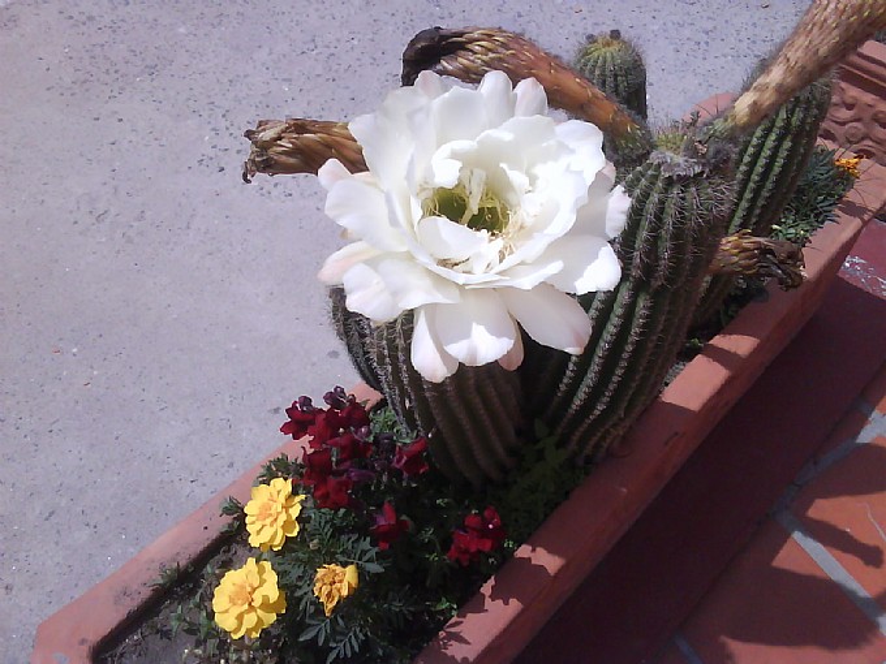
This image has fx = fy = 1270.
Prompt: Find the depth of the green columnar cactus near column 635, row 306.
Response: 0.770 m.

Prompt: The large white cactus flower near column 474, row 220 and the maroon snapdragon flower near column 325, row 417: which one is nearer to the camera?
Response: The large white cactus flower.

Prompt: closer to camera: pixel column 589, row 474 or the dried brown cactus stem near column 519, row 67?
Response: The dried brown cactus stem near column 519, row 67.

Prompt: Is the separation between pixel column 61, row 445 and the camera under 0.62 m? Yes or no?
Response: No.

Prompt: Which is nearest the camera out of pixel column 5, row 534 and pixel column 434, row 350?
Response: Pixel column 434, row 350.

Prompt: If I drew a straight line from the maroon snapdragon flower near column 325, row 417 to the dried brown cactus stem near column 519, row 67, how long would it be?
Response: 0.251 m.

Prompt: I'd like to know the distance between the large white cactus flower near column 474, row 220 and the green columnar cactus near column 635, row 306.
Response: 0.145 m.

